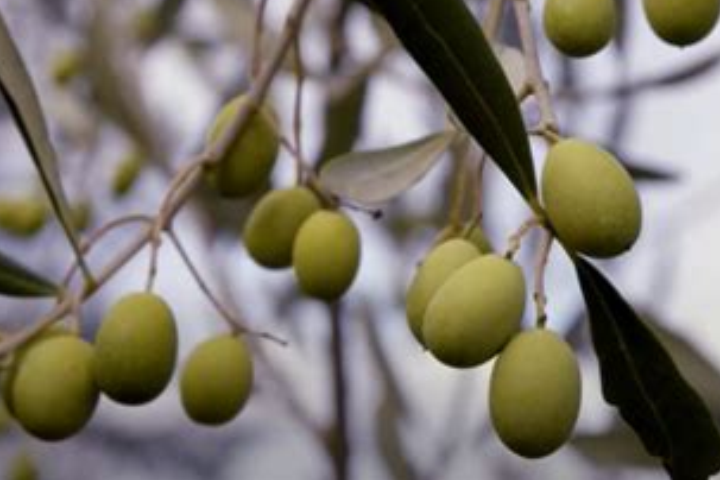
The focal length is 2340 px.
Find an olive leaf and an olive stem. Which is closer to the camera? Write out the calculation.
Olive leaf: pixel (17, 93), depth ≈ 39.7 cm
Olive stem: pixel (542, 276), depth ≈ 34.8 cm
Compare the depths: 34.8 < 39.7
Answer: olive stem
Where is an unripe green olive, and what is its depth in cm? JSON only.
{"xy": [535, 393], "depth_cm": 33.9}
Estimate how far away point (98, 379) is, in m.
0.390
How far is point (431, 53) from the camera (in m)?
0.355
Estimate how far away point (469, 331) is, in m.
0.343
